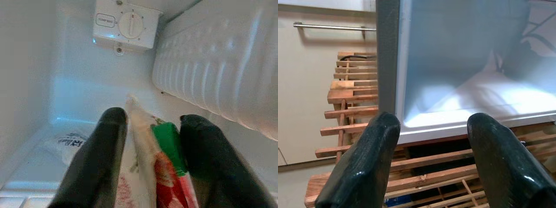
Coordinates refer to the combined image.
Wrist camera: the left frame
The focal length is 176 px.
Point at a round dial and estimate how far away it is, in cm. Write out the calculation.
Location: (126, 24)
Edge pixels: (119, 25), (143, 25)
Span in the image = 143 - 119 = 24 px
True span: about 2.9 cm
Depth = focal length * true span / span in the image = 176 * 2.9 / 24 = 21.3 cm
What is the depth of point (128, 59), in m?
0.272
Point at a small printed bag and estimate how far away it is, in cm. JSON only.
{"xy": [70, 143], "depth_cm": 23.5}
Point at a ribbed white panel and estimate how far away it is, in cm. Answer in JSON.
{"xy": [217, 69], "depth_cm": 12.1}
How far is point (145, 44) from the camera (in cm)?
22.3
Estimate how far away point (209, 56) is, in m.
0.133
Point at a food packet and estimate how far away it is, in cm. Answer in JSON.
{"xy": [162, 174], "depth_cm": 7.2}
